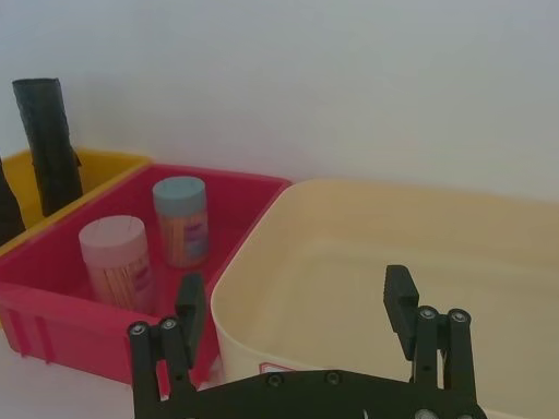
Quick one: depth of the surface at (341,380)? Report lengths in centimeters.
11.5
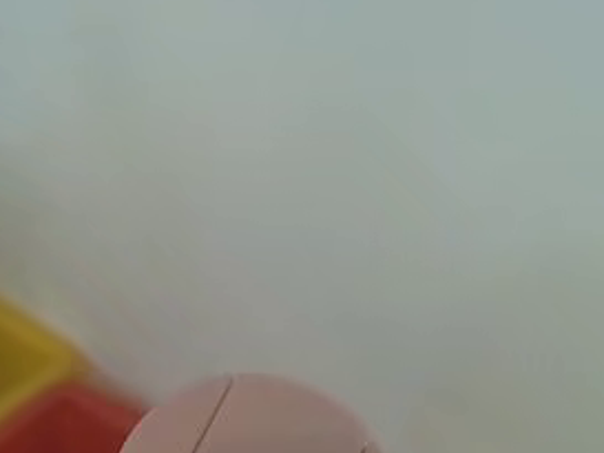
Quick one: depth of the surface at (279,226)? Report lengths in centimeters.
33.8
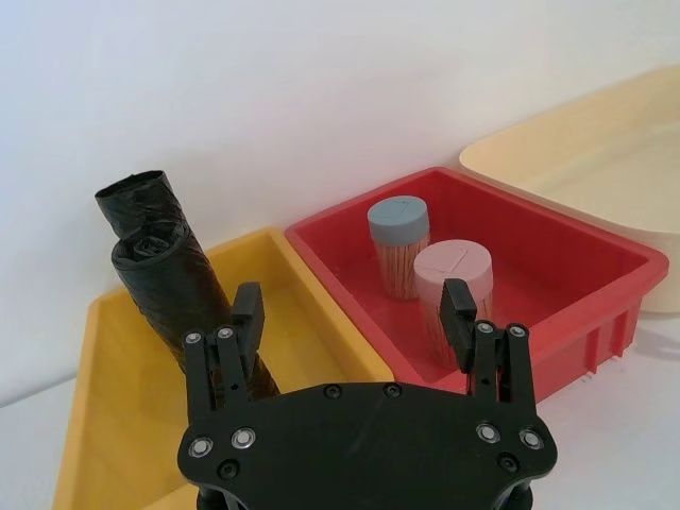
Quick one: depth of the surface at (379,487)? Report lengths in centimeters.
9.4
